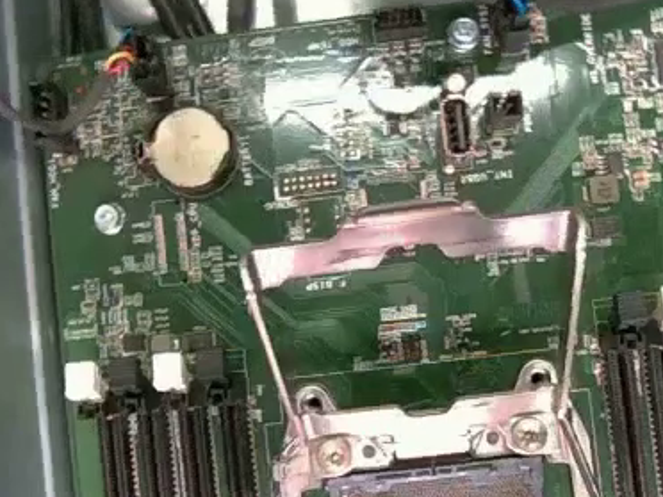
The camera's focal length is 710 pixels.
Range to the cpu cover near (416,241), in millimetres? Close to 177 mm.
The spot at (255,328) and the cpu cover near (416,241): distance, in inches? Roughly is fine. roughly 2 in
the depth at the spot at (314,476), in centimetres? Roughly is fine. 17 cm.
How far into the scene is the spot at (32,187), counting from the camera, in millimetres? It's 171 mm away.
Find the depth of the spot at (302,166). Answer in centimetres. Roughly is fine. Roughly 18 cm.
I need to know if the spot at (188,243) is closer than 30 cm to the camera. yep
